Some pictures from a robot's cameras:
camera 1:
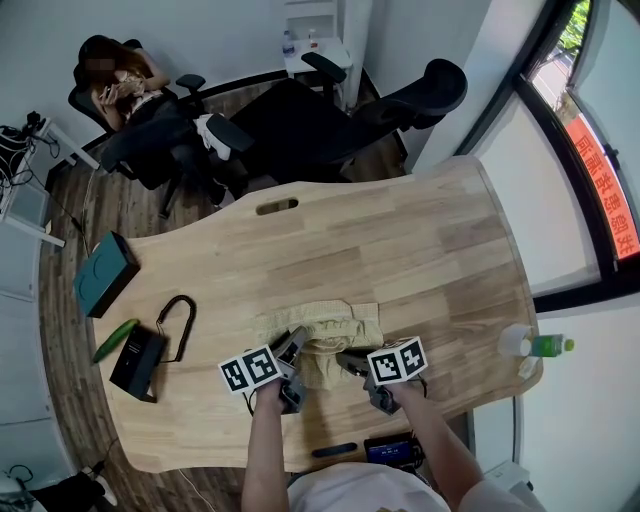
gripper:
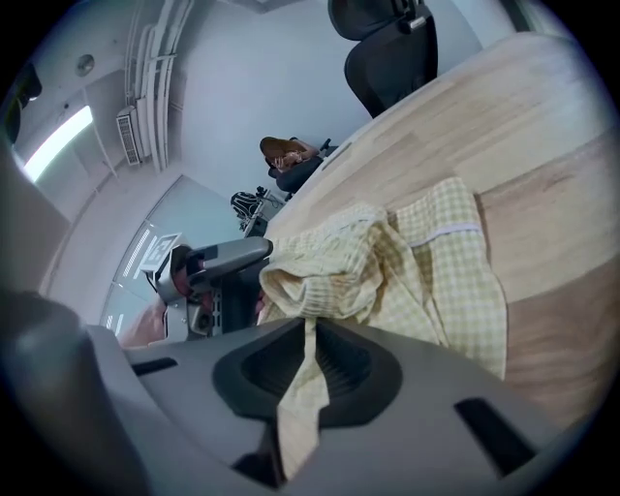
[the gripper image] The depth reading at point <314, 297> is 11.2 centimeters.
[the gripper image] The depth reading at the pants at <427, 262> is 8.2 centimeters.
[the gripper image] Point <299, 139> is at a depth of 143.8 centimeters.
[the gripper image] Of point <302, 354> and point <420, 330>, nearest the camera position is point <420, 330>.
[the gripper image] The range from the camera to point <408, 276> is 10.2 centimeters.
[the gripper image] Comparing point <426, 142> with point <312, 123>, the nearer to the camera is point <426, 142>.
